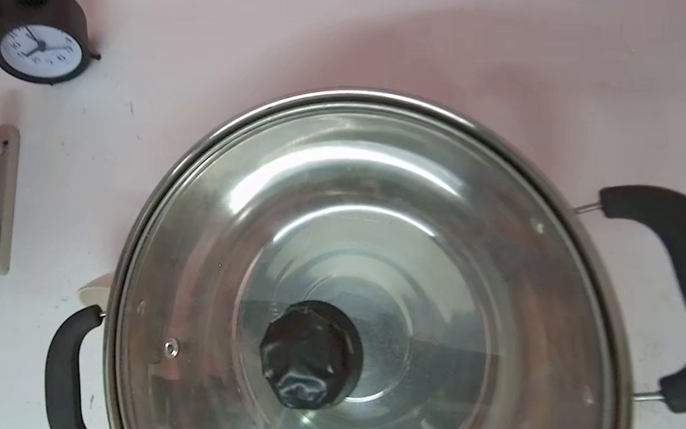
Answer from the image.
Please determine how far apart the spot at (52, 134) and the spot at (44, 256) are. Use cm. About 12.2 centimetres.
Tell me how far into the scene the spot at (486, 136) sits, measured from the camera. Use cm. About 23.7 centimetres.
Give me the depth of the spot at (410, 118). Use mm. About 248 millimetres.
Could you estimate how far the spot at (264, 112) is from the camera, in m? About 0.262 metres.
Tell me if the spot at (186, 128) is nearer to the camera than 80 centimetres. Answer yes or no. Yes.
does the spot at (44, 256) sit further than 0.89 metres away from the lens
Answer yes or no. No.
